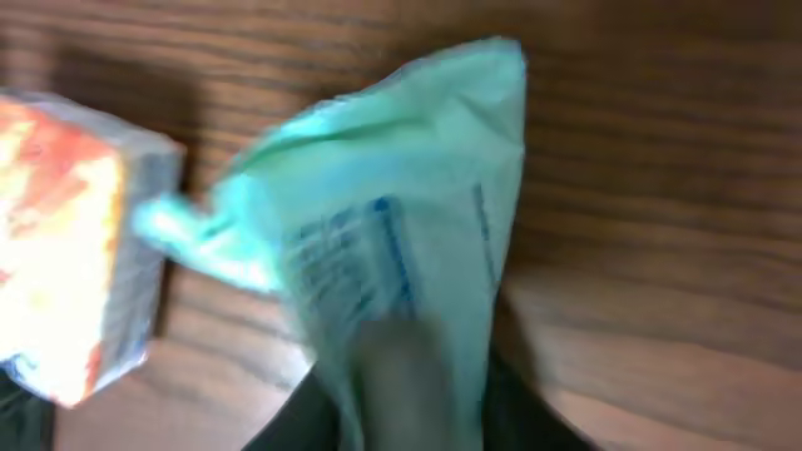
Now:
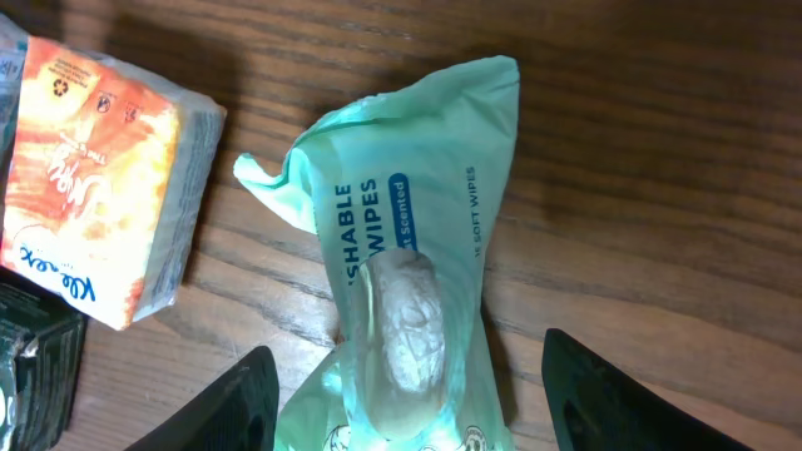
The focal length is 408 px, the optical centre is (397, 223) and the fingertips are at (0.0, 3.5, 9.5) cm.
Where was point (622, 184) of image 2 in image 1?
[643, 207]
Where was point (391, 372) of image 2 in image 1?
out of view
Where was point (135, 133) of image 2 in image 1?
[73, 185]
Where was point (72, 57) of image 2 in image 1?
[3, 103]
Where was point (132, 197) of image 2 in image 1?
[77, 255]
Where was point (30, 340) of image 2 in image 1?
out of view
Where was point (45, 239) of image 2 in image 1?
out of view
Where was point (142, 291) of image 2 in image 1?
[101, 356]
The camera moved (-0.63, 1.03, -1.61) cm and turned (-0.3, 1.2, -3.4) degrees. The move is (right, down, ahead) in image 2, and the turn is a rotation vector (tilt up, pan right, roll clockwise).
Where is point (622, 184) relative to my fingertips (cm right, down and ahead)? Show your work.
Match in image 1: (643, 207)
Lens distortion: small
Corrected for the turn = (643, 207) rotated by (0.3, -1.2, 3.4) degrees = (632, 219)
Shift in y = 219 - 184 = 35 px
Pixels from centre = 219 - 223 = -4 px
Depth = (focal length × move down - pixels from centre × move ahead) / shift = (408 × 1.03 - (-4) × (-1.61)) / 35 = (420.24 - 6.44) / 35 = 413.8 / 35 = 11.8 cm
Right of the camera = (x - centre x) × depth / focal length = (622 - 397) × 11.8 / 408 = 6.5 cm
Down from the camera = (y - centre y) × depth / focal length = (184 - 223) × 11.8 / 408 = -1.1 cm
Offset = (right, down, depth) - fingertips = (6.5, -1.1, 11.8) - (0.0, 3.5, 9.5) = (6.5, -4.6, 2.3) cm
Between the fingers? no
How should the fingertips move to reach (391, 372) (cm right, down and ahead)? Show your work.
Match in image 1: out of view, so can't triangulate
Estimated depth ≈ 8.0 cm
Right of the camera = (x - centre x) × depth / focal length = (391 - 397) × 8.0 / 408 = -0.1 cm
Down from the camera = (y - centre y) × depth / focal length = (372 - 223) × 8.0 / 408 = 2.9 cm
Offset = (right, down, depth) - fingertips = (-0.1, 2.9, 8.0) - (0.0, 3.5, 9.5) = (-0.1, -0.6, -1.5) cm
Between the fingers? maybe
